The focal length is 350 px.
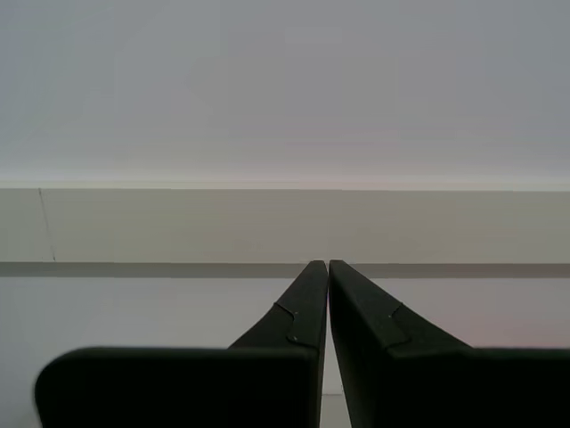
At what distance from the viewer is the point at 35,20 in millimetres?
400

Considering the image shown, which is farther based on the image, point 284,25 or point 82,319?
point 82,319

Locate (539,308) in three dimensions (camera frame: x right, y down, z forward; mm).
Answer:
(370, 138, 505)

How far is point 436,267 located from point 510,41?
0.960 feet

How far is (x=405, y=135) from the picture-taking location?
1.447ft

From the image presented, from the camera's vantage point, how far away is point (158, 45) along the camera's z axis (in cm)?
41.2

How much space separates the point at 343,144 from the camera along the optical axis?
0.445 m

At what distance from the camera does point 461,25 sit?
0.400m

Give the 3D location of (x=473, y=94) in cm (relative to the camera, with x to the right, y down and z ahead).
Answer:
(23.0, -14.6, 42.5)

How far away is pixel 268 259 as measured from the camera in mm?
490

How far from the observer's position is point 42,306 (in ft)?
1.688

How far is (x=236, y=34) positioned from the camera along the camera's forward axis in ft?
1.337

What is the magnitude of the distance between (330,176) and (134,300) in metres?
0.336

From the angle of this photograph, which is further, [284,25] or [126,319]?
[126,319]

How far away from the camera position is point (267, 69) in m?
0.419

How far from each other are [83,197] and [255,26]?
309 mm

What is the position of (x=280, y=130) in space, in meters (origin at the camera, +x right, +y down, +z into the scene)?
(-0.006, -0.104, 0.440)

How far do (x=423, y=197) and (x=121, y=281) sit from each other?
1.434ft

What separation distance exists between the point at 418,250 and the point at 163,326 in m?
0.389

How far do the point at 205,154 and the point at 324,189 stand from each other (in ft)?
0.528
